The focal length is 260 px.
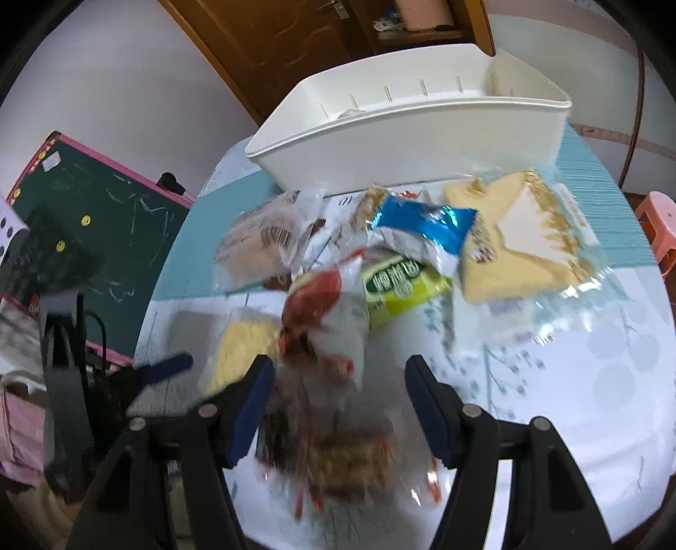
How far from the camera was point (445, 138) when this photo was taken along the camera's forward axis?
16.9 centimetres

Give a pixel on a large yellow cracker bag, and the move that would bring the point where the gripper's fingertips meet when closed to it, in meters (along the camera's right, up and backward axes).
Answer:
(520, 241), offset (0.115, 0.068, -0.004)

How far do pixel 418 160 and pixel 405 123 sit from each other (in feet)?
0.13

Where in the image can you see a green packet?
(402, 288)

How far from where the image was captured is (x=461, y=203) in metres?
0.17

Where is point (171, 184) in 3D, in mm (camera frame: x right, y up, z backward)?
(-505, 322, -613)

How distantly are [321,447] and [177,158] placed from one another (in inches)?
49.09

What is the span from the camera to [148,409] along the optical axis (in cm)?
24.5

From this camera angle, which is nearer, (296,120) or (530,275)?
(530,275)

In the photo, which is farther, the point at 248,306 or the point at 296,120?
the point at 296,120

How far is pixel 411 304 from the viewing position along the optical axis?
0.541 ft

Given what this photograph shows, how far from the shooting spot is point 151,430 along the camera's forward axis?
0.06 meters

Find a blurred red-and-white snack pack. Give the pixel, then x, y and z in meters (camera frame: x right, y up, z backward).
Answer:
(325, 334), at (-0.007, -0.022, -0.129)

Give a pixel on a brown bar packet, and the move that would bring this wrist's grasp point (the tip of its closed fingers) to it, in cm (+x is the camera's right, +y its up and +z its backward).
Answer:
[347,461], offset (0.3, -5.5, 1.1)

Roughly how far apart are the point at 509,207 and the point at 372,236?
4.14 inches

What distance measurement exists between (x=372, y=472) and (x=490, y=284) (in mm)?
128

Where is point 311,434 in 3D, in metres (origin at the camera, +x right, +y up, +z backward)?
(-0.016, -0.084, -0.134)

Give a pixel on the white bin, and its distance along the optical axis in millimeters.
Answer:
(414, 140), 178 millimeters

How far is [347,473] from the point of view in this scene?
0.11 metres

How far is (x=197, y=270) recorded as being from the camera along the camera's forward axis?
0.32 meters

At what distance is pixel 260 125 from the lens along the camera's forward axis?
137.2 centimetres

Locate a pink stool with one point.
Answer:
[659, 220]

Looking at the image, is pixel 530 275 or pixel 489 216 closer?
pixel 530 275
